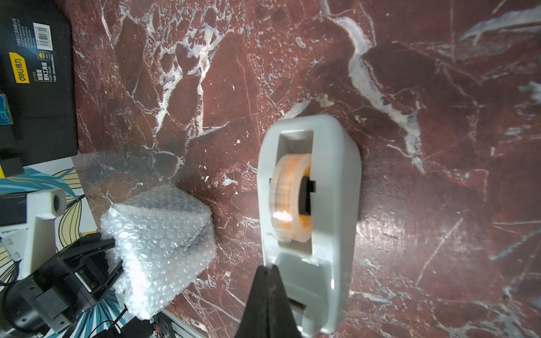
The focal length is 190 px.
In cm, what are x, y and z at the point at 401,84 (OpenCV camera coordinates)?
(8.7, -4.9, 12.2)

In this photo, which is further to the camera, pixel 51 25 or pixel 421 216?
pixel 51 25

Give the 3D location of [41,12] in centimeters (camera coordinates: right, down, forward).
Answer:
(-38.4, -24.6, 32.4)

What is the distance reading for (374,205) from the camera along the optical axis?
14.9 cm

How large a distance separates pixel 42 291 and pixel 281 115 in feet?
0.957

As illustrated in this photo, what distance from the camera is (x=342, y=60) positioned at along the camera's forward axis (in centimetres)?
13.6

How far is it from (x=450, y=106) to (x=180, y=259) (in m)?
0.266

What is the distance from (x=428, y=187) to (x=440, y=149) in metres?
0.025

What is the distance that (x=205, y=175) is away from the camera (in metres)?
0.252

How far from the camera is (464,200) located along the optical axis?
12.0cm

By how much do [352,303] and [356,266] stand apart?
0.132 feet

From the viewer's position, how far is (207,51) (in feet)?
0.652

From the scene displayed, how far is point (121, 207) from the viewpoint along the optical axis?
18.7 cm

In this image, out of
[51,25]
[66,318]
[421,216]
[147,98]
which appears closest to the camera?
[421,216]

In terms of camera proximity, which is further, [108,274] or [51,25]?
[51,25]

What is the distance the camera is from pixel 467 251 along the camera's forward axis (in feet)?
0.411

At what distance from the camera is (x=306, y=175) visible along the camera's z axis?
4.23 inches
